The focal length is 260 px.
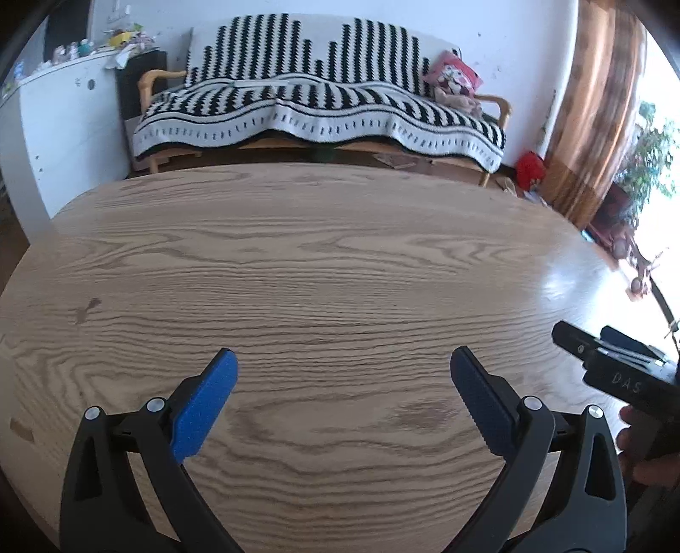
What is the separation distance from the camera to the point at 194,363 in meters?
0.168

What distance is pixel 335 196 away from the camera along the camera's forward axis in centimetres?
34.2

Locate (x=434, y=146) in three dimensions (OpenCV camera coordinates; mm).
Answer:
(392, -553, 963)

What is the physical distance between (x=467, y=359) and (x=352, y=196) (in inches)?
11.52

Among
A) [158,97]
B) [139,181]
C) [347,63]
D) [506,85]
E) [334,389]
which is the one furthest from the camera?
[506,85]

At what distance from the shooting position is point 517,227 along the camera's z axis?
0.373 m

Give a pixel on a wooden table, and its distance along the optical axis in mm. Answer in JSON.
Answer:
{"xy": [332, 255], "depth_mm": 264}

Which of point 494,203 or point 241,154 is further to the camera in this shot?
point 241,154

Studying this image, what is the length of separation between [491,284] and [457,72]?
1509mm

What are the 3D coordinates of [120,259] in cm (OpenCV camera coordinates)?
(-25.2, -2.0, 22.1)

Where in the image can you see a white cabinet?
[55,127]

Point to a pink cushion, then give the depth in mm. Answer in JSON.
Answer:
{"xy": [453, 78], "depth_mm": 1060}

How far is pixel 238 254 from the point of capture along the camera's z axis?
24.9cm

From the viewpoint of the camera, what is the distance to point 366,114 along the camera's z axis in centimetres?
85.1

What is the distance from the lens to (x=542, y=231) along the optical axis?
0.389m

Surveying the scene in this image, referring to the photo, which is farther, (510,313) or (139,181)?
(139,181)

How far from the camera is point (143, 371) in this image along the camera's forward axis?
0.152 meters

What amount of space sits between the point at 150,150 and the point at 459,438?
1246 millimetres

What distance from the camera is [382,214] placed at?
0.327 m

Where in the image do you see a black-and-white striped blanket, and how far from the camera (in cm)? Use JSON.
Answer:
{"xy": [319, 106], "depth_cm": 81.6}

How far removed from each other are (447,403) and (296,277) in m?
0.169
